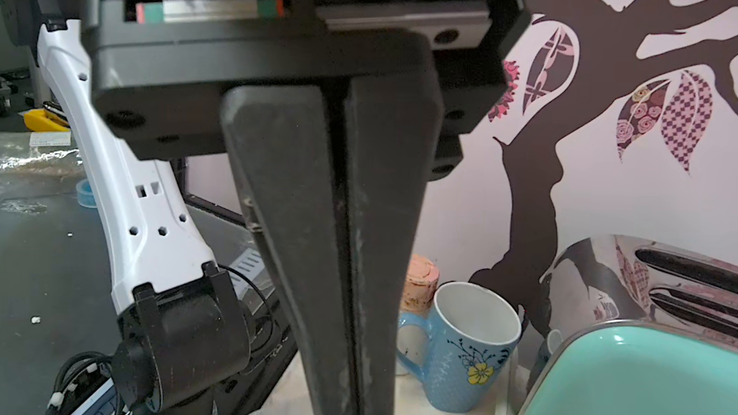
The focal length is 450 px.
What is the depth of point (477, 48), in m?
0.119
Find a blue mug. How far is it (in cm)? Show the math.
Position in the image: (476, 312)
Edges: (415, 376), (511, 307)
Span in the image = √((511 − 415)² + (376 − 307)²) = 118 px
True span ≈ 11.4 cm
Depth = focal length × true span ÷ span in the image = 450 × 11.4 ÷ 118 = 43.5 cm
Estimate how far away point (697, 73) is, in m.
0.419
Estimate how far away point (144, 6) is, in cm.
9.5
